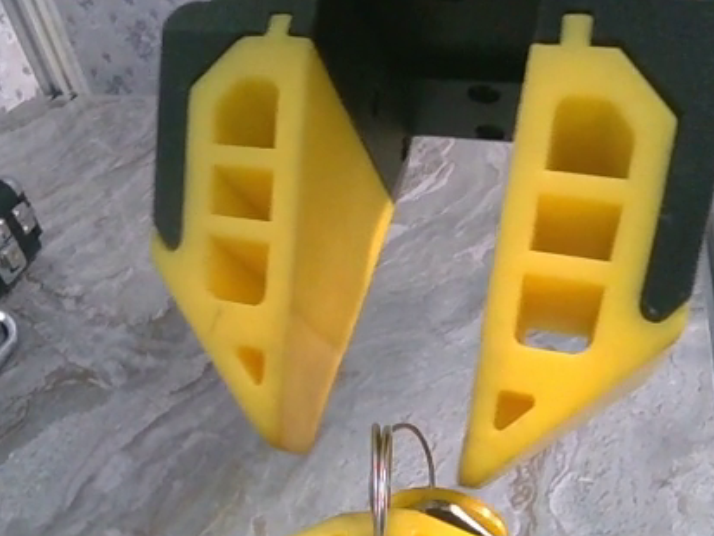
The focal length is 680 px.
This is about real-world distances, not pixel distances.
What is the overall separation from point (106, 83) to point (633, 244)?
2.939 feet

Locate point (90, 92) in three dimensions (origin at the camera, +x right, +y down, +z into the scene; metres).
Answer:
(-0.345, -0.227, 0.888)

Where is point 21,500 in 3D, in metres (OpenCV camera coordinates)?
(-0.168, 0.116, 0.334)

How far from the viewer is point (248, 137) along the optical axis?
0.112 metres

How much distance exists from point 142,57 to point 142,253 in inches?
16.68

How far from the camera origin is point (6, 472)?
13.79 inches

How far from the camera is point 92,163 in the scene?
63.5 cm

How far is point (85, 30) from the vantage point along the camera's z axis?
0.833 metres

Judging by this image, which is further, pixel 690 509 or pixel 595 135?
pixel 690 509

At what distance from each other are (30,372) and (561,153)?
1.303 ft

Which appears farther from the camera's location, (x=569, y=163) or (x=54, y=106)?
(x=54, y=106)

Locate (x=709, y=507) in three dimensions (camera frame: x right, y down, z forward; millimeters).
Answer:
(150, 102, 280)

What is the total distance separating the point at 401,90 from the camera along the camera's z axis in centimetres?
14.6

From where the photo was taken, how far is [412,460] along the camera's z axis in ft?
1.052

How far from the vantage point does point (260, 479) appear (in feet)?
1.064

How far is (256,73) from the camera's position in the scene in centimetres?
10.3

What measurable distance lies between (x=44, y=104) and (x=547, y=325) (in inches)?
31.58

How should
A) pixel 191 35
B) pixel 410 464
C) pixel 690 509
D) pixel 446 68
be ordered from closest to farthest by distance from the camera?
pixel 191 35
pixel 446 68
pixel 690 509
pixel 410 464

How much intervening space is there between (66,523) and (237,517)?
3.35 inches

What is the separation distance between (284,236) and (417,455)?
0.795ft

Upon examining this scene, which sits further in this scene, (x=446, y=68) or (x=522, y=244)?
(x=446, y=68)

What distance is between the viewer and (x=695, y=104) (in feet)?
0.277

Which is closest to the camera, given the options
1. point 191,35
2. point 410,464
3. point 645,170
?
point 645,170
